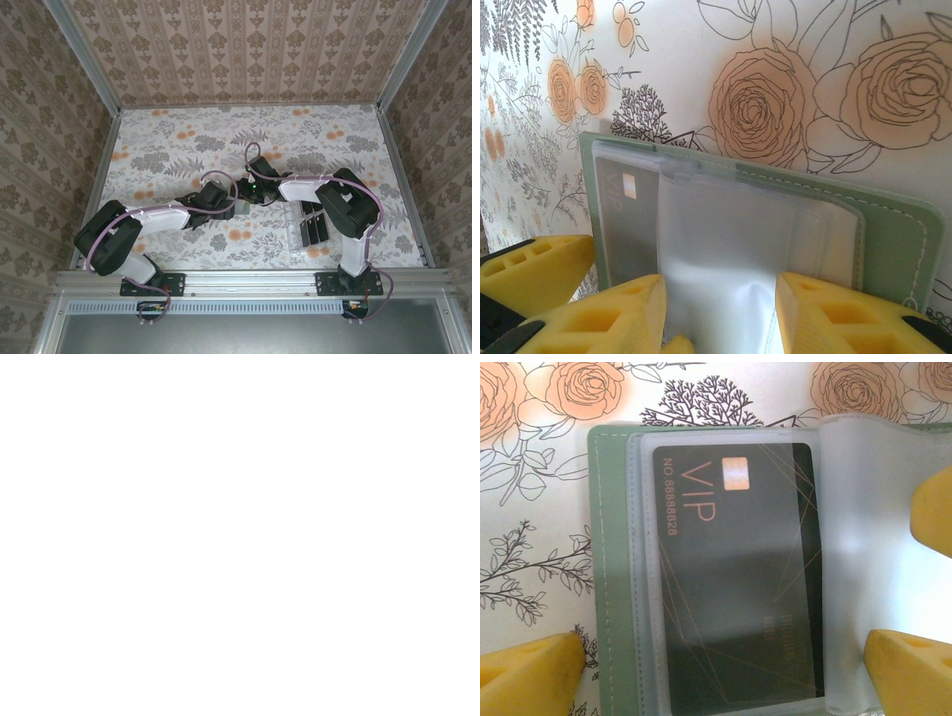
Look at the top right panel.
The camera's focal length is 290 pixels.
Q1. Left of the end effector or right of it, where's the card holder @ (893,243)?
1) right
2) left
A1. 1)

